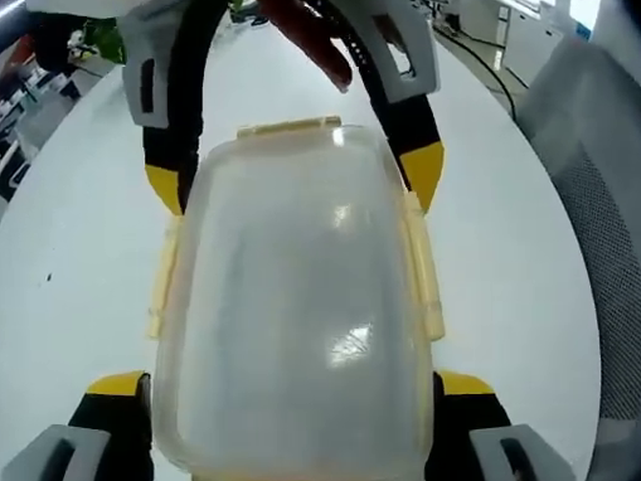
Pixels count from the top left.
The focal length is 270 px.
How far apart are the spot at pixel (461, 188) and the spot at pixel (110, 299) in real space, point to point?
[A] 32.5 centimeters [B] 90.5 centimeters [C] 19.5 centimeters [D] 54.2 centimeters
[A] 32.5 centimeters
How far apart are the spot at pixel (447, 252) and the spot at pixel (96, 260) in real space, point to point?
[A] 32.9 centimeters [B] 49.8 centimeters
[A] 32.9 centimeters
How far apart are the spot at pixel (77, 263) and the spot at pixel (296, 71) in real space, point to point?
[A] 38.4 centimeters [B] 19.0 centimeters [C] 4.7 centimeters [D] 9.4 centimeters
[A] 38.4 centimeters
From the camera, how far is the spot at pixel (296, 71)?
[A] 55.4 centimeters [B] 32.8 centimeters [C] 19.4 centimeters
[B] 32.8 centimeters
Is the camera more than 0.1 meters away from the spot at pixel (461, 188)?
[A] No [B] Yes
[B] Yes
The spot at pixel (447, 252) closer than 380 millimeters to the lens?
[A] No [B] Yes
[B] Yes
